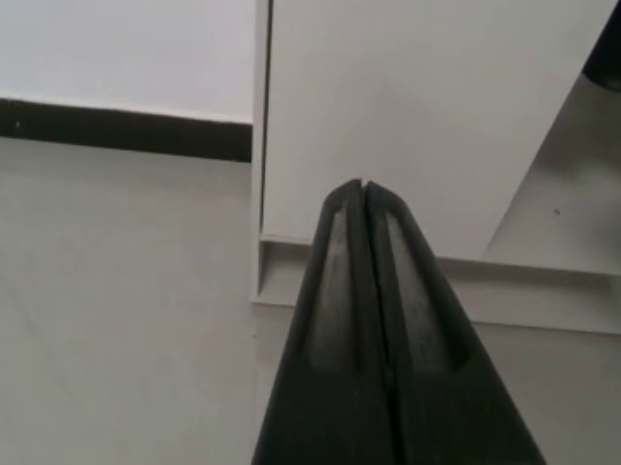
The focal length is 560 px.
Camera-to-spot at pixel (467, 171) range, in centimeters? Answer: ~43.6 cm
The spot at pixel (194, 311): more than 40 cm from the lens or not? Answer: Yes
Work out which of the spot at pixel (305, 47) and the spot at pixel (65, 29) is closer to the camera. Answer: The spot at pixel (305, 47)
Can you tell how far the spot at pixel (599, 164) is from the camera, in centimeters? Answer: ~62.8 cm
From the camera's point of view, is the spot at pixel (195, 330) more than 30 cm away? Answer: Yes
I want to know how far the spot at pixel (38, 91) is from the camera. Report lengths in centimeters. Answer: ~67.4 cm
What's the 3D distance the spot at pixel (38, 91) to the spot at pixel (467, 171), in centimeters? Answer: ~52.2 cm
